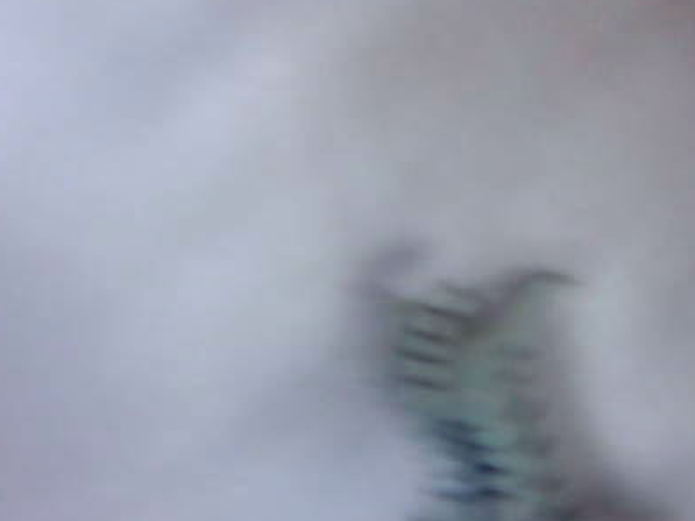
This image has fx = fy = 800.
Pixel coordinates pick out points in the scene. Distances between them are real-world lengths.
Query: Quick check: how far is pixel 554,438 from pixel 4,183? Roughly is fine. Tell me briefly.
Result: Approximately 11 cm.
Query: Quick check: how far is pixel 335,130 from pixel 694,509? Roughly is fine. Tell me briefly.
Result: Approximately 8 cm.
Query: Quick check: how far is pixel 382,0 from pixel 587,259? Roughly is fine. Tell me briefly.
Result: Approximately 6 cm.
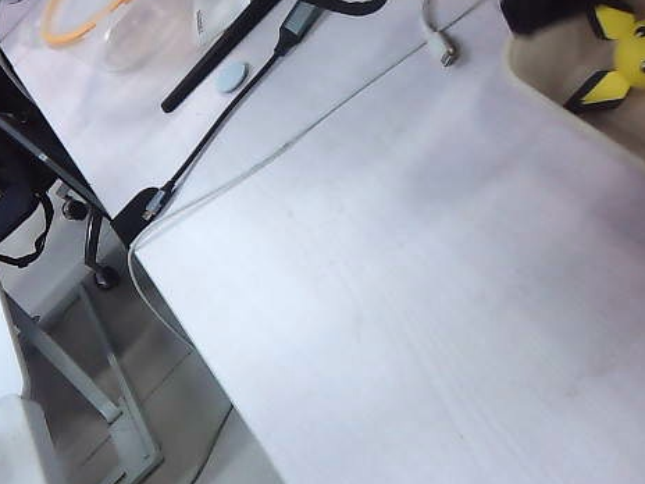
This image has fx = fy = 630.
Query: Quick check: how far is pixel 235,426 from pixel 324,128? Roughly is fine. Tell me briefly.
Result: Approximately 107 cm.
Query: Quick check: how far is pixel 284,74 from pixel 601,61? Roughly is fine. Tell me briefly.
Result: Approximately 25 cm.
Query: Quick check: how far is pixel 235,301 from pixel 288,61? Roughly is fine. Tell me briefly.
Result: Approximately 22 cm.
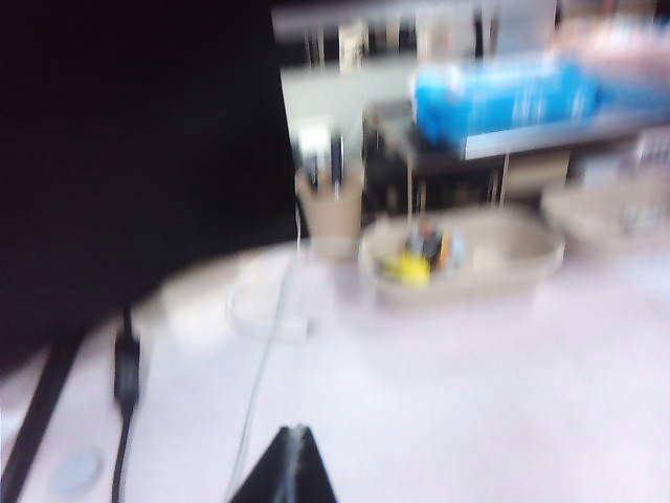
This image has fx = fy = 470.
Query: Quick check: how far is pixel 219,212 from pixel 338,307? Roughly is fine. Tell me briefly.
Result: Approximately 16 cm.
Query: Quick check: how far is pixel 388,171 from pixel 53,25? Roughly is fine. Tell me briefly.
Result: Approximately 35 cm.
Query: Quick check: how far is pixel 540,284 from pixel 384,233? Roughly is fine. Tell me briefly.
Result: Approximately 16 cm.
